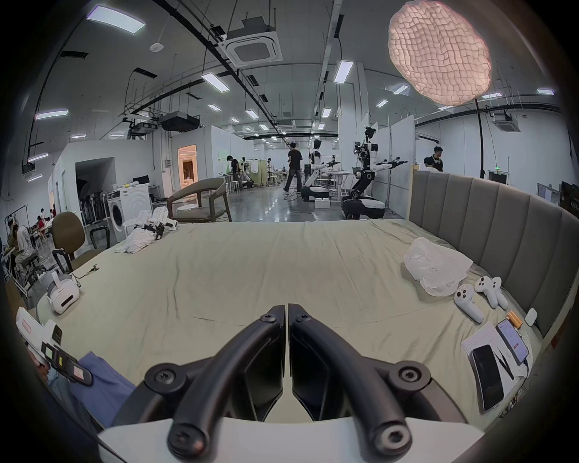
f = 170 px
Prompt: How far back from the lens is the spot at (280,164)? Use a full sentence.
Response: The spot at (280,164) lies at roughly 7.21 meters from the camera.

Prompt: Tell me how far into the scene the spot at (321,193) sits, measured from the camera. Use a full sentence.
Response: As far as I can tell, the spot at (321,193) is 3.94 meters from the camera.

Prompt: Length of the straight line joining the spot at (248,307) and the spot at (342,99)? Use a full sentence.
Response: The spot at (248,307) and the spot at (342,99) are 6.83 meters apart.

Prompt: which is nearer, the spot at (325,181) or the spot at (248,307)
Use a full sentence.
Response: Between the spot at (248,307) and the spot at (325,181), the nearer to the camera turns out to be the spot at (248,307).

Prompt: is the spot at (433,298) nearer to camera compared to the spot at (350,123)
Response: Yes

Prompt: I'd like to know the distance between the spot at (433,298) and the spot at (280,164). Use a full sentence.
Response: A straight line from the spot at (433,298) to the spot at (280,164) would be 7.60 meters long.

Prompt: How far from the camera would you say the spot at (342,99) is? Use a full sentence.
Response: From the viewpoint of this photo, the spot at (342,99) is 4.71 meters away.

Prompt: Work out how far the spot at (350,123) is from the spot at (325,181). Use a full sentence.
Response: A string stretched from the spot at (350,123) to the spot at (325,181) would measure 2.80 meters.

